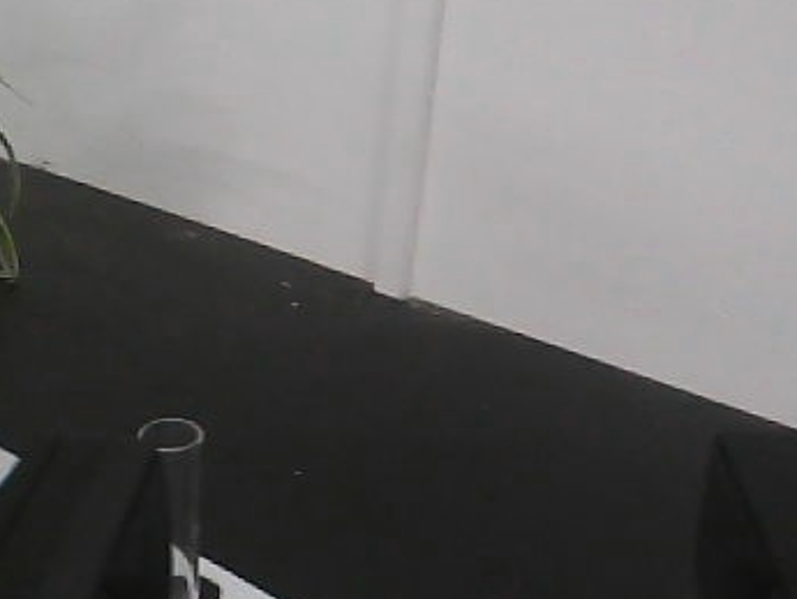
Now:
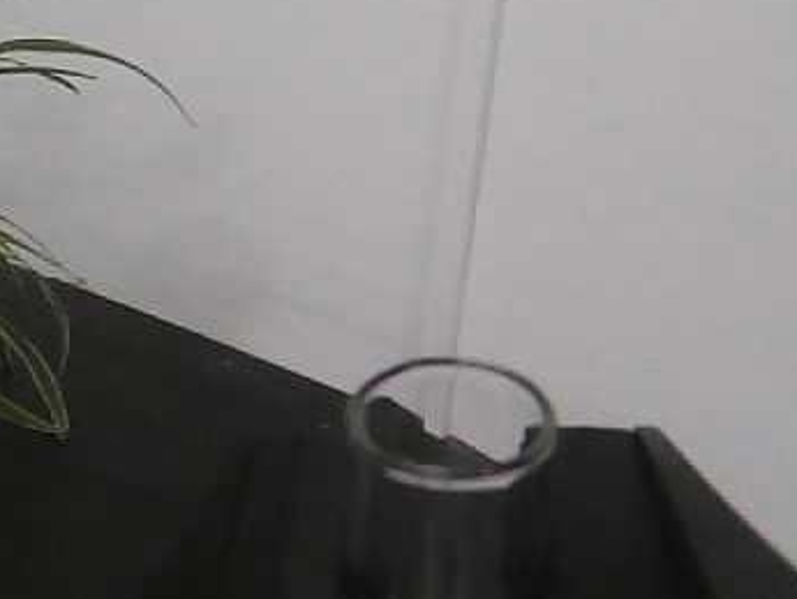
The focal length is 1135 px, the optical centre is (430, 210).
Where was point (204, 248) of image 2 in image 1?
[167, 119]
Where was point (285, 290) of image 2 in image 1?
[248, 157]
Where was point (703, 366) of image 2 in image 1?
[670, 203]
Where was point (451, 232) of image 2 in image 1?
[415, 81]
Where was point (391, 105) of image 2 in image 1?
out of view
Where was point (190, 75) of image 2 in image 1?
out of view
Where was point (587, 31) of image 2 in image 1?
out of view
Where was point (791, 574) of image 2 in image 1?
on the gripper
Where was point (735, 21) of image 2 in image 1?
out of view
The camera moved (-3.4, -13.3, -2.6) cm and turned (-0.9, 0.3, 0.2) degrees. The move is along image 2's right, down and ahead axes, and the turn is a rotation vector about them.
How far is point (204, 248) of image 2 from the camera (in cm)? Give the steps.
Match in image 1: (167, 119)
Lens distortion: small
Corrected for the turn = (167, 119) rotated by (0.9, -0.3, -0.2) degrees = (160, 102)
Shift in y = 102 - 248 = -146 px
Pixels from centre = 102 - 210 = -108 px
Depth = (focal length * move down - pixels from centre * move ahead) / shift = (1135 * (-13.3) - (-108) * (-2.6)) / (-146) = (-15095.5 - 280.8) / (-146) = -15376.3 / (-146) = 105.3 cm
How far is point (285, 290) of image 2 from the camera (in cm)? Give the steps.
Match in image 1: (248, 157)
Lens distortion: small
Corrected for the turn = (248, 157) rotated by (0.9, -0.3, -0.2) degrees = (242, 140)
Shift in y = 140 - 290 = -150 px
Pixels from centre = 140 - 210 = -70 px
Depth = (focal length * move down - pixels from centre * move ahead) / shift = (1135 * (-13.3) - (-70) * (-2.6)) / (-150) = (-15095.5 - 182) / (-150) = -15277.5 / (-150) = 101.8 cm
